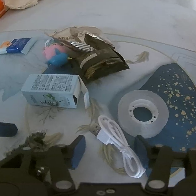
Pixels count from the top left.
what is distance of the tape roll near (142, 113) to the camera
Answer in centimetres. About 17 centimetres.
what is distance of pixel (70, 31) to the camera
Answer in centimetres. About 22 centimetres.
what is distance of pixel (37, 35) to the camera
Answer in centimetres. About 30 centimetres.
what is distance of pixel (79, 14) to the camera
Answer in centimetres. About 34 centimetres.
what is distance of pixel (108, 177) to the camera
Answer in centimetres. About 13 centimetres.
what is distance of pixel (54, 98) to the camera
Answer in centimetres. About 17 centimetres.
